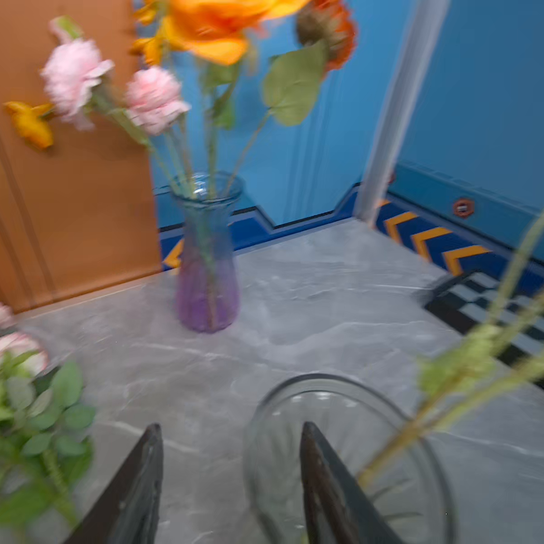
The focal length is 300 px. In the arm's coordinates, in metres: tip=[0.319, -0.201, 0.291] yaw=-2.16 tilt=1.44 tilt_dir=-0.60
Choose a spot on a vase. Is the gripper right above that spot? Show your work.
Vase: pixel (207, 288)
Where the gripper would land: below the image
Error right in the image ≈ -0.018 m
Error up in the image ≈ 0.314 m
Image right, in the arm's axes = (cos(yaw), sin(yaw)) = (cos(-2.16), sin(-2.16)) = (-0.556, -0.831)
Image up, in the arm's axes = (-sin(yaw), cos(yaw)) = (0.831, -0.556)
Move = error right * image right + error up * image up = -0.018 * (-0.556, -0.831) + 0.314 * (0.831, -0.556) = (0.271, -0.160) m
New position = tip + move = (0.319, -0.201) + (0.271, -0.160) = (0.590, -0.361) m
Distance to move = sqrt(0.271^2 + (-0.160)^2) = 0.315 m
Lined up (within 0.02 m)? 0.315 >= 0.02, so no
